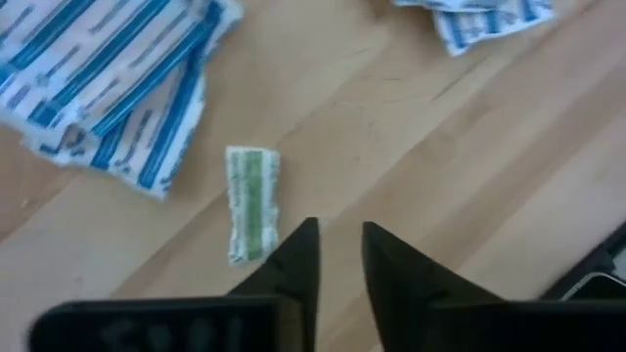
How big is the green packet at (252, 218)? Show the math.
True size ≈ 5.4 cm
Edges: (252, 147), (252, 261)
Size in pixels = 261 - 147 = 114 px
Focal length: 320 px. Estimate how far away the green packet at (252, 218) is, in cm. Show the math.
Depth = focal length * true size / size in pixels = 320 * 5.4 / 114 = 15.2 cm
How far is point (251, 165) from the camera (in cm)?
13.7
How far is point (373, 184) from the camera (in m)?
0.154
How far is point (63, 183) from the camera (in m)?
0.122
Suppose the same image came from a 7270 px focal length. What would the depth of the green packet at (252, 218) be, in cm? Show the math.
Depth = focal length * true size / size in pixels = 7270 * 5.4 / 114 = 344.4 cm
